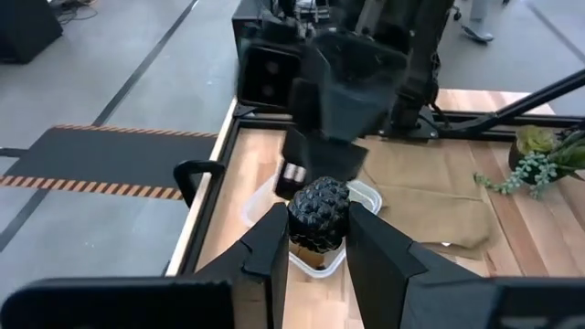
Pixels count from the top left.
The spot at (333,280) has a depth from the camera of four hundred forty-six millimetres.
Between the dark bumpy berry seen at (318,211) and the spot at (51,86), the nearer to the camera turns out to be the dark bumpy berry seen at (318,211).
The spot at (160,90) has a depth from the camera of two thousand two hundred eighty-one millimetres.
From the viewpoint of this photo, the spot at (55,229) is one thousand four hundred ninety millimetres away.
Between the spot at (561,208) and the spot at (53,46), the one that comes first in depth is the spot at (561,208).
